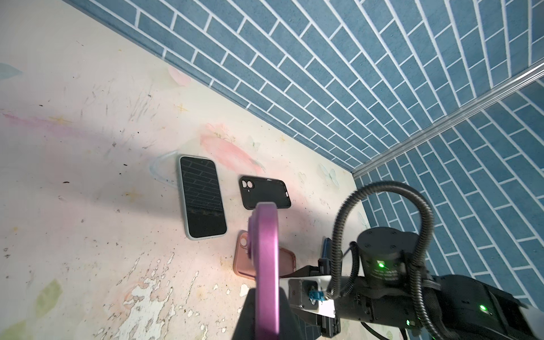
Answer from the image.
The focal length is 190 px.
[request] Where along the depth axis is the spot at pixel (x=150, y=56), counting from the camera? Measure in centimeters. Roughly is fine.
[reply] about 42 centimeters
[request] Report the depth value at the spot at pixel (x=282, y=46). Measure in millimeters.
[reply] about 475 millimeters
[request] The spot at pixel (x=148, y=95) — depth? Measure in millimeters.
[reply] about 378 millimeters
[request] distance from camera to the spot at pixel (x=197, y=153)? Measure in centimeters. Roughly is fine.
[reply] about 39 centimeters
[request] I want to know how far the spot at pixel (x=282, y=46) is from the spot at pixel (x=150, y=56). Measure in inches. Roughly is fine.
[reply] about 12 inches
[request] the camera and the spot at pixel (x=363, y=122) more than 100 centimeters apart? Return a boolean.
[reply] false
